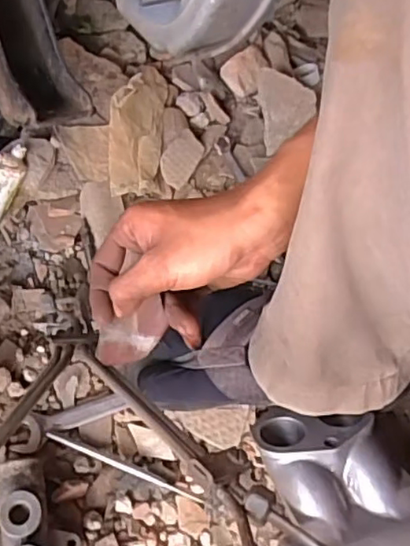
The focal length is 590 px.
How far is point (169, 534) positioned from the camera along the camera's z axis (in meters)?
0.507

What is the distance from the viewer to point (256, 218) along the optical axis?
362mm

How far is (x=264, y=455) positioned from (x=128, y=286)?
0.218 m

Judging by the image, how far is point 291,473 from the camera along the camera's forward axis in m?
0.490

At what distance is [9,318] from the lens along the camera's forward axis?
52.9cm

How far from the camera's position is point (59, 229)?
0.567m

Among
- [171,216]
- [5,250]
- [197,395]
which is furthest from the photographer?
[5,250]

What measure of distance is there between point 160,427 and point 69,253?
0.270 meters

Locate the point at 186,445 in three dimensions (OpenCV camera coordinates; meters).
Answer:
(-0.012, 0.094, 0.334)

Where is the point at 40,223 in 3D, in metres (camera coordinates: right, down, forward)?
(-0.165, -0.050, 0.569)

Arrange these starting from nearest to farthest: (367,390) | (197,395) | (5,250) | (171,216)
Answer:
1. (171,216)
2. (367,390)
3. (197,395)
4. (5,250)

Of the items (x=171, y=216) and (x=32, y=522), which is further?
(x=32, y=522)

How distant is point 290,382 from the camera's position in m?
0.386

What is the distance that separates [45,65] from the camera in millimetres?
478

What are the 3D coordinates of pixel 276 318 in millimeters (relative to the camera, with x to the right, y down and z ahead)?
(40, 26, 356)

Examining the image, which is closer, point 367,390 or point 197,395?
point 367,390

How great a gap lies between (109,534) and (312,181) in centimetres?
36.4

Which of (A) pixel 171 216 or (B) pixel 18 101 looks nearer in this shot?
(A) pixel 171 216

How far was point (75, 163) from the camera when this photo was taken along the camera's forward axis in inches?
22.44

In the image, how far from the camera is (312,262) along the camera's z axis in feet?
0.972

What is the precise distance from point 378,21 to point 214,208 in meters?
0.188

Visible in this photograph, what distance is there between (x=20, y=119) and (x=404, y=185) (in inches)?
12.18

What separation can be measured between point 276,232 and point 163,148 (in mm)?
281
